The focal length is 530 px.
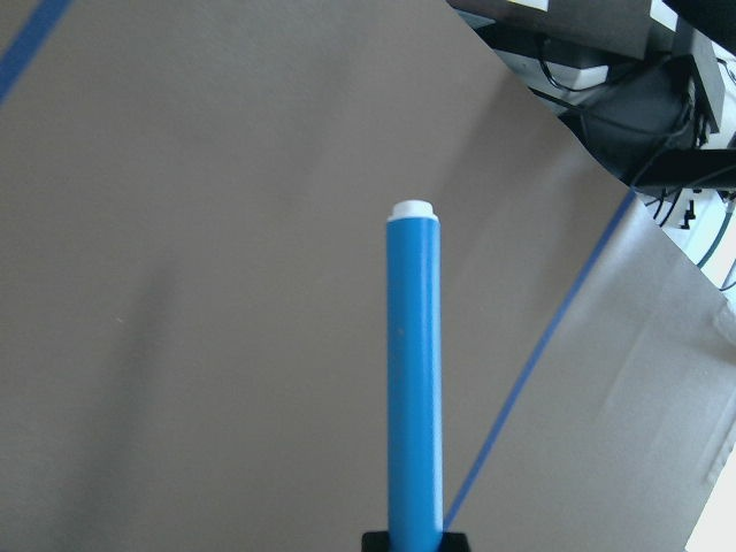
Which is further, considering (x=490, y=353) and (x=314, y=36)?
(x=490, y=353)

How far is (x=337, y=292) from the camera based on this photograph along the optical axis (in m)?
0.339

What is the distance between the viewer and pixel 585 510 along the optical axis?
51.7 cm

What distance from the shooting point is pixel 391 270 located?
0.469 feet

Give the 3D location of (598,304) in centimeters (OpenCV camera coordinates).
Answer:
(20.2, 2.6, 46.5)

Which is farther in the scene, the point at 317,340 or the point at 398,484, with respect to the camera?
the point at 317,340

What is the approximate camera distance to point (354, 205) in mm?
332

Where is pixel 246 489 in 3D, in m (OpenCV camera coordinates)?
(-0.077, 0.136, 0.335)

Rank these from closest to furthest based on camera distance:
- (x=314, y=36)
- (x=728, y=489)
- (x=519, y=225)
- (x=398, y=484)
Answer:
(x=398, y=484) < (x=314, y=36) < (x=519, y=225) < (x=728, y=489)

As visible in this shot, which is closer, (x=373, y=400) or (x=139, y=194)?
(x=139, y=194)

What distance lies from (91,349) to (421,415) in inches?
8.24

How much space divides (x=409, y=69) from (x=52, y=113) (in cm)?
20.1

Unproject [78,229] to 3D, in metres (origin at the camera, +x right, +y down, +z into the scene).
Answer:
(-0.143, -0.022, 0.262)

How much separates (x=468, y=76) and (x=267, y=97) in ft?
0.463

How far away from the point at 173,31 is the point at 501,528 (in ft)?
1.476

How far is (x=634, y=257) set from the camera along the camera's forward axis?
476mm

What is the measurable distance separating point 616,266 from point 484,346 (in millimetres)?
155

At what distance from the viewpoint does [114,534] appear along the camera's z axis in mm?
300

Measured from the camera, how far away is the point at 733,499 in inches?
26.25

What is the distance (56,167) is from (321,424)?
21.6cm

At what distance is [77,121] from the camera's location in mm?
252

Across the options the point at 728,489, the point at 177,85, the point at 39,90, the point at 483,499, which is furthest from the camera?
the point at 728,489

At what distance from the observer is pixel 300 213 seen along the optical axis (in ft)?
1.036
